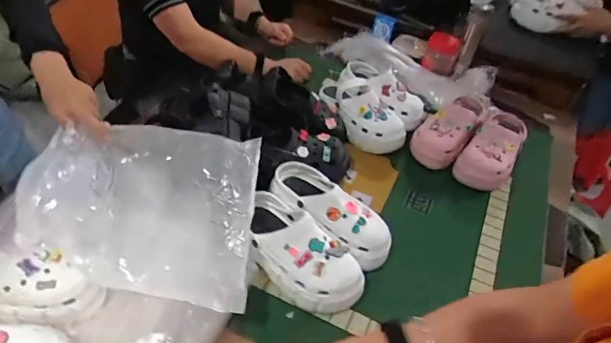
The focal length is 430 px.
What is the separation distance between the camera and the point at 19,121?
85.4 cm

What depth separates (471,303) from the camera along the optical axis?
42.7 centimetres

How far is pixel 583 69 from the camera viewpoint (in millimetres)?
1470

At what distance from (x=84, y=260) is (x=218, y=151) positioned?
0.894 feet

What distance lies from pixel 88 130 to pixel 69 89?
0.09 metres

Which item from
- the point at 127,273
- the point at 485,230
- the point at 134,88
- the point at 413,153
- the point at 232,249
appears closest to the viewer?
the point at 127,273

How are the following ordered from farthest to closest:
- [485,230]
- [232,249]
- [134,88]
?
1. [134,88]
2. [485,230]
3. [232,249]

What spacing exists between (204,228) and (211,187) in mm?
69

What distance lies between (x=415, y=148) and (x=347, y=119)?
18.4cm

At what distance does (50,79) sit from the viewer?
70.9 centimetres

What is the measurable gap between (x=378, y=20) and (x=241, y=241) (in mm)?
1123

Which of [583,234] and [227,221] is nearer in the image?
[227,221]

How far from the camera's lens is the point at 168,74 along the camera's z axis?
4.548ft

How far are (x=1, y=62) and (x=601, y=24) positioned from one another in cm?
171.2

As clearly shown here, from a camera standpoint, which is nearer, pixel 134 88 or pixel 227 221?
pixel 227 221

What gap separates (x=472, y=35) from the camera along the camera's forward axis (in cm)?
130.6

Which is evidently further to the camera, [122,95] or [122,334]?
[122,95]

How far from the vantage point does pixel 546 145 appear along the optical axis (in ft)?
4.22

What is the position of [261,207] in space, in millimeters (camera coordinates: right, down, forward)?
(-84, 68, 818)

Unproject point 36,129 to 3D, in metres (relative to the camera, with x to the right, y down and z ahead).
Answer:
(-0.546, -0.086, 0.876)

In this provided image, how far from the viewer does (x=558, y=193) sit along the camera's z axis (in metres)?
1.45

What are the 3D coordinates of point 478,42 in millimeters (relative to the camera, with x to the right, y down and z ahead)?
(536, -400, 1338)

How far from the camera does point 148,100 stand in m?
1.46
